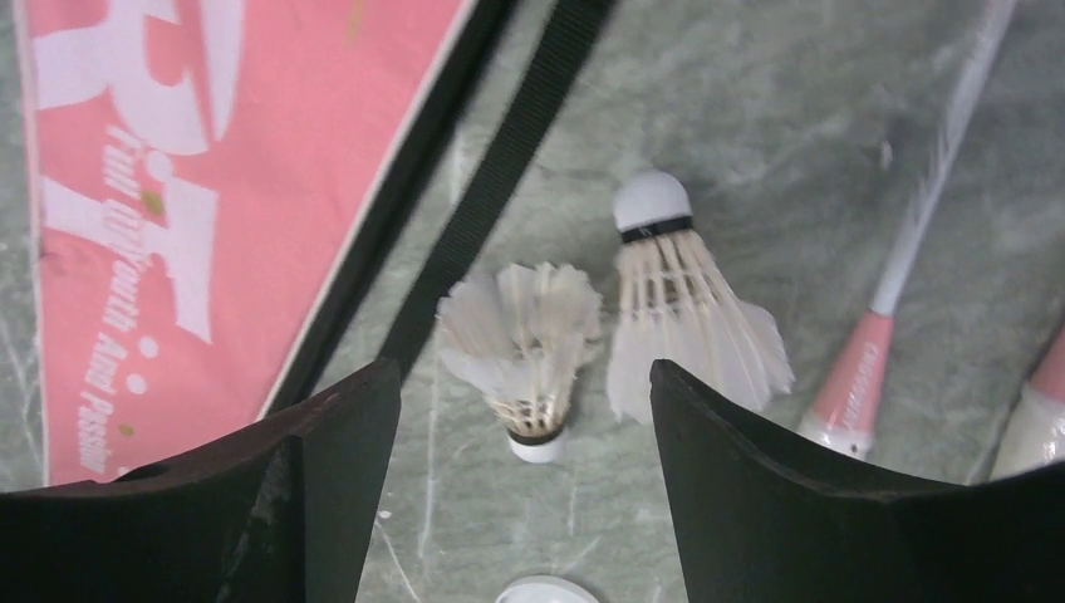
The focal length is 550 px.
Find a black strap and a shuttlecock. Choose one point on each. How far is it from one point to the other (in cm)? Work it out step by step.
Black strap: pixel (452, 254), depth ≈ 23.8 cm
Shuttlecock: pixel (519, 319), depth ≈ 23.5 cm
Gap in the image plane ≈ 4.1 cm
Depth gap = 23.8 - 23.5 = 0.3 cm
Straight-line distance = √(gap in the image plane² + depth gap²) = √(4.1² + 0.3²) = 4.1 cm
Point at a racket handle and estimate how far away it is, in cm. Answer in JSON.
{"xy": [837, 423], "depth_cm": 19.5}
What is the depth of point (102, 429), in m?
0.31
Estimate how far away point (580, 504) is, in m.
0.27
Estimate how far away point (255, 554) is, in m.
0.07
